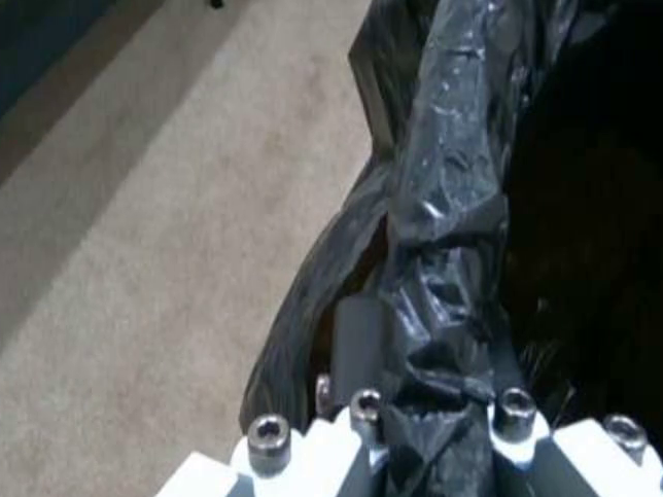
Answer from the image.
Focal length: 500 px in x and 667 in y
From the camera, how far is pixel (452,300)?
It's roughly 9.9 cm from the lens.
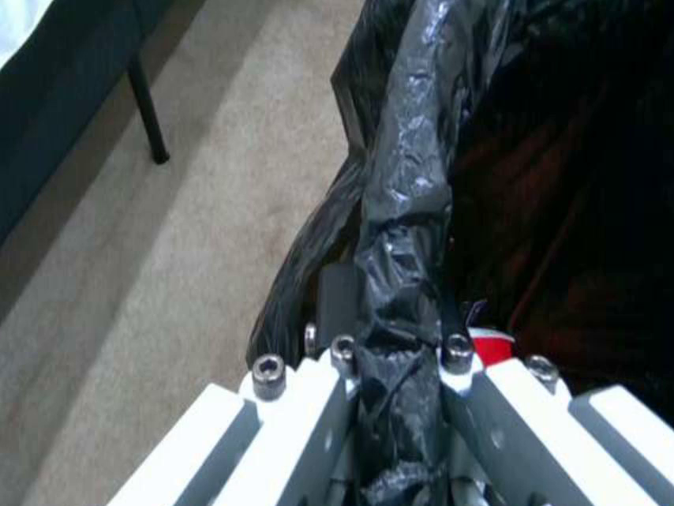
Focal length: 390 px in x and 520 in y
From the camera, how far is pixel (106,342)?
It's roughly 55.8 cm from the lens.
